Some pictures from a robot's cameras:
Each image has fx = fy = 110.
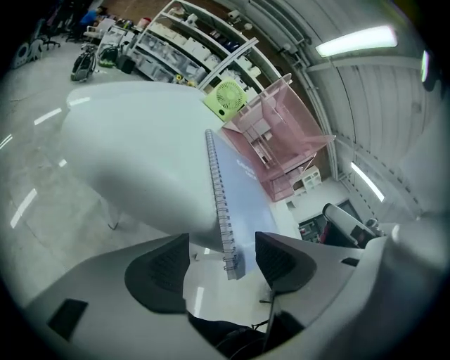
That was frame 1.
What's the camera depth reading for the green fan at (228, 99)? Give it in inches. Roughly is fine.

14

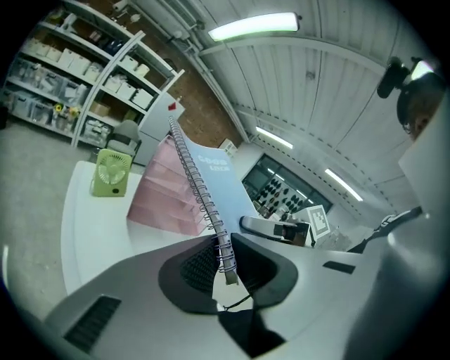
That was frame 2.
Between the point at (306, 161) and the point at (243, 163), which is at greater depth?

point at (243, 163)

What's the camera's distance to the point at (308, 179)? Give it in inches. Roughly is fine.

138

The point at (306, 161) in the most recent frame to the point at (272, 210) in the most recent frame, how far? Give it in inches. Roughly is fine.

87

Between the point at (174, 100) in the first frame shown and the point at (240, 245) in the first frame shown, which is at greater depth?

point at (174, 100) in the first frame shown

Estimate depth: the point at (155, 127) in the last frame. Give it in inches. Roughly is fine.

66

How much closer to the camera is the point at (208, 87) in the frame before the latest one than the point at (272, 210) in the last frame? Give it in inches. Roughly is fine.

89

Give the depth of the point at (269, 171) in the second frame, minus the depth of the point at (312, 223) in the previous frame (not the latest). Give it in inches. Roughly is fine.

50

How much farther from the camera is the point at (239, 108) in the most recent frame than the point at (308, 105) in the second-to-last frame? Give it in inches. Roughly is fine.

40

